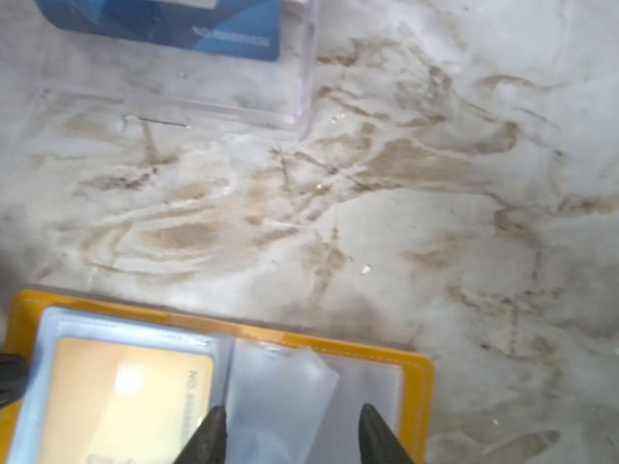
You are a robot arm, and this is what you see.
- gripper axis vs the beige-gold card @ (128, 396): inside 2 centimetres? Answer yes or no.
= No
